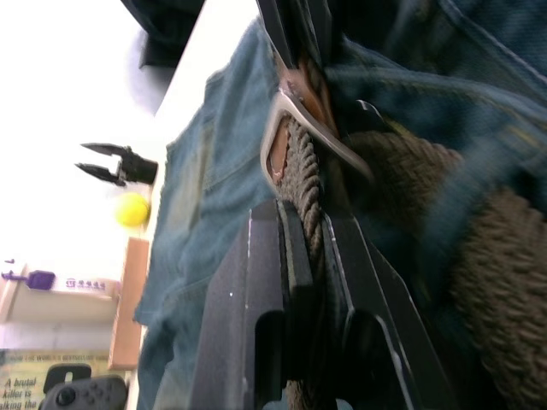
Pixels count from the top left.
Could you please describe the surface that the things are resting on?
The things are resting on a plain white surface.
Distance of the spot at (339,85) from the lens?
About 12.4 centimeters.
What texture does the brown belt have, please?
Braided, like woven rope
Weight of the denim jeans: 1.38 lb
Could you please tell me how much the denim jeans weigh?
The denim jeans weigh 1.38 lb.
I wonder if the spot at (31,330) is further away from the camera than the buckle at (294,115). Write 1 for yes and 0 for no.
1
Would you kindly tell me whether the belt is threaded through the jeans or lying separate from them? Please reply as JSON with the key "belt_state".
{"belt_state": "threaded through the jeans"}
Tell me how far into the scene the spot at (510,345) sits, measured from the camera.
About 6.2 centimeters.
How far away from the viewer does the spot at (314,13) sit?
About 11.6 centimeters.
